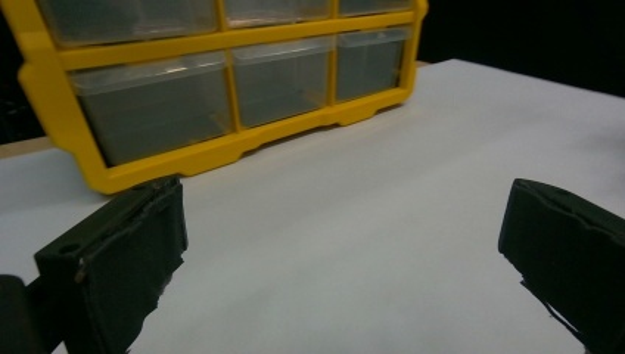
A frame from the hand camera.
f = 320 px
How far away does the organizer at (221, 89) sit from the point where this was shot? Use a full sentence.
The camera is separated from the organizer at (221, 89) by 29.7 cm.
Guess how far pixel (24, 154) is from the lens. Use a full sentence.
By my estimate, pixel (24, 154) is 34.0 cm from the camera.
Going by depth from the camera, is pixel (65, 50) the nearer one relative to pixel (491, 179)? (yes/no)
yes
